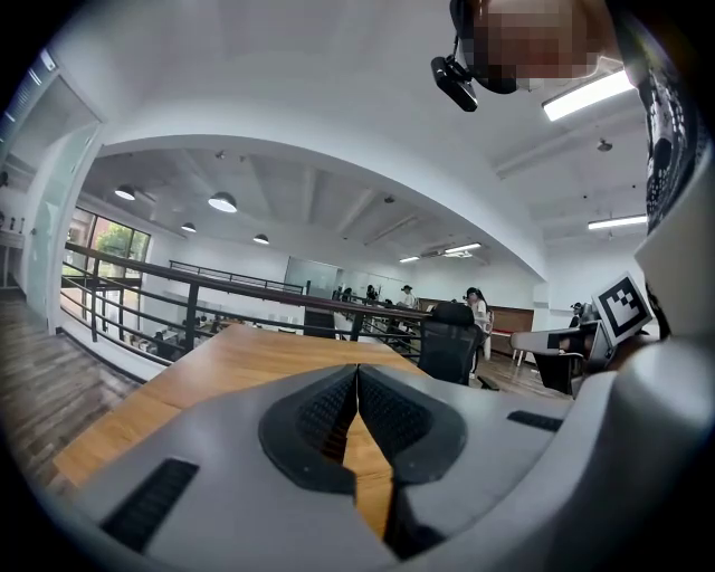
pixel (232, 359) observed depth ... 0.50 meters
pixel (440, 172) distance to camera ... 1.60 meters
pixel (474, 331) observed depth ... 1.17 meters
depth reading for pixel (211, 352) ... 0.49 meters
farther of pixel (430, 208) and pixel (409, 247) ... pixel (409, 247)
